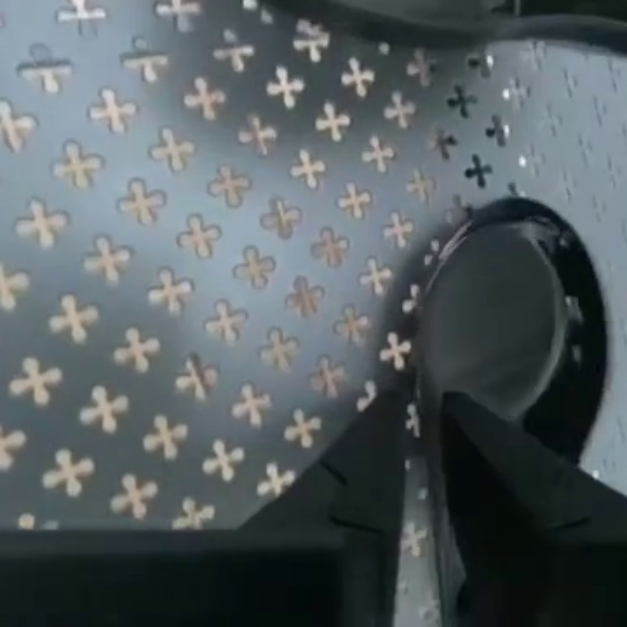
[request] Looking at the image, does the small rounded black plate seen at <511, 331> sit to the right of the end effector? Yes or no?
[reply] yes
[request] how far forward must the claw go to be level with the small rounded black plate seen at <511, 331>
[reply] Roughly 1.0 in ahead of the tips.
